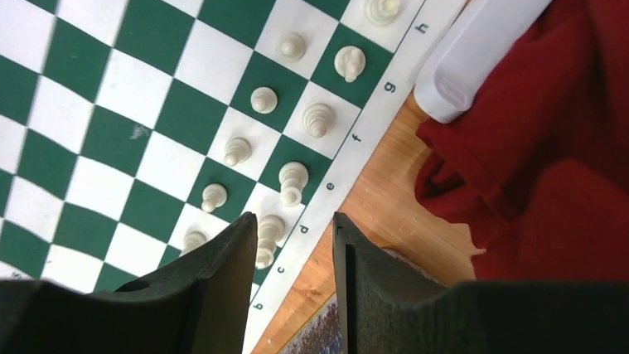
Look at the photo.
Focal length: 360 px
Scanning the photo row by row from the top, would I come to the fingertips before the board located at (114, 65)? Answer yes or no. No.
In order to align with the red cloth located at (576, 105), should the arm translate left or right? Right, judging by the image.
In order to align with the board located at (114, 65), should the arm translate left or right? Left, judging by the image.
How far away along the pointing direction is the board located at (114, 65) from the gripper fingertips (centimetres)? Roughly 10.5 centimetres ahead of the tips.
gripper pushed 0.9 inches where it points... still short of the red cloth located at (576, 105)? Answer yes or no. yes
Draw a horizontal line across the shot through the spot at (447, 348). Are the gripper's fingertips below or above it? In the shot, the gripper's fingertips are above the spot at (447, 348).
